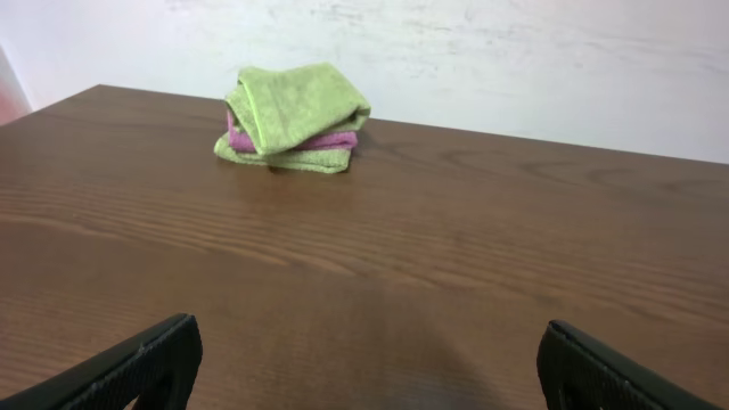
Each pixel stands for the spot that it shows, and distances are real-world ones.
The vector from pixel (5,327) to pixel (165,363) has a length of 288mm.
Of the two, pixel (232,152) and pixel (165,363), the farther is pixel (232,152).
Along the camera's viewing axis, pixel (5,327) is 264mm out.
The photo places pixel (698,379) at a depth of 272mm.
